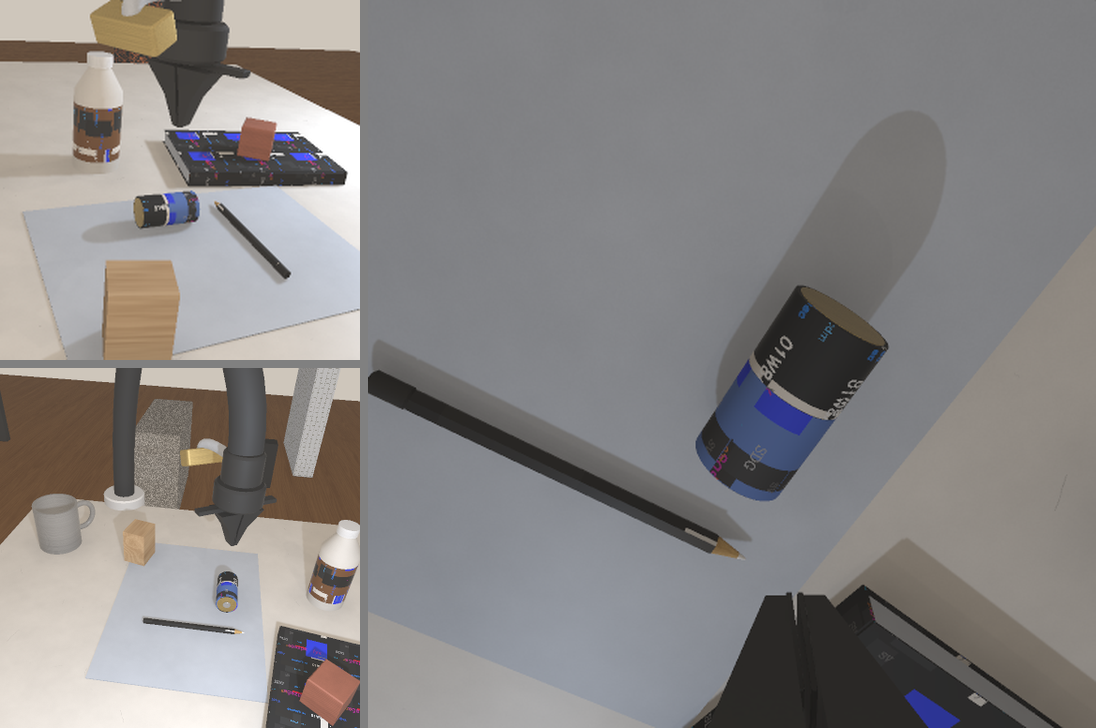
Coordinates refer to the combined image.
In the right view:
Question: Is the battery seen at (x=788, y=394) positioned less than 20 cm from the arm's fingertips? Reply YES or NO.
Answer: YES

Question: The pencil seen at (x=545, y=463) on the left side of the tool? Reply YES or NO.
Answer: YES

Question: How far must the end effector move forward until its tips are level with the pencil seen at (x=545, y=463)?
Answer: 4.1 in

